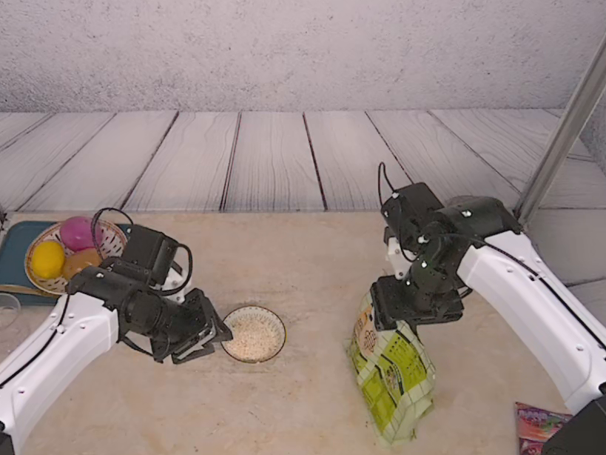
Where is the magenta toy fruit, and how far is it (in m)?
(77, 233), 1.117 m
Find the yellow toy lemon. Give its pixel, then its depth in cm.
(48, 256), 109.4 cm
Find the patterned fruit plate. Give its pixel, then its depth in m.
(112, 232), 1.162 m
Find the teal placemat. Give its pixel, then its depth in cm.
(7, 267), 113.7 cm
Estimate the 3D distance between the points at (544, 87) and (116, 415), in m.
0.977
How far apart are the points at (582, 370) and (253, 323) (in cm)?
58.5
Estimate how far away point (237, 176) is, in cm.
119.8
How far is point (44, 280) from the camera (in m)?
1.078
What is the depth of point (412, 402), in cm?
79.8
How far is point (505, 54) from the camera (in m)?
0.990
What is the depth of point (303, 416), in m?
0.935
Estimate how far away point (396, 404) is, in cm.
83.2
